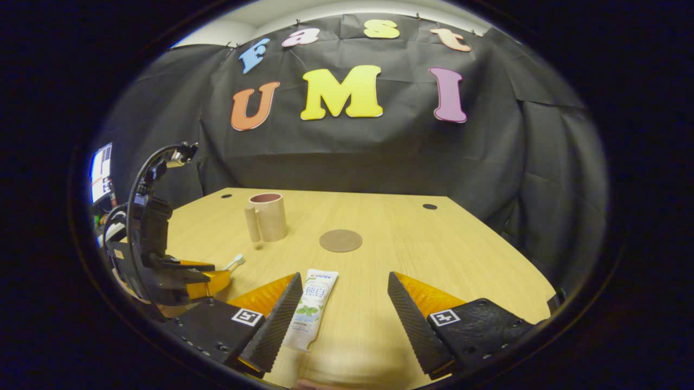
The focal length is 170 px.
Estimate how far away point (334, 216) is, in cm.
50.6
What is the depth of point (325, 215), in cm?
51.0
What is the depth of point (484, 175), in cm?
57.6
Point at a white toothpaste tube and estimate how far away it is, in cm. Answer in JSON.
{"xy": [309, 314], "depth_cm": 16.4}
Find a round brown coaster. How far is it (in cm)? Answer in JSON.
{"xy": [340, 240], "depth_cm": 37.5}
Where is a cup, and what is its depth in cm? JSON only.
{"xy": [266, 220], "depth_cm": 33.9}
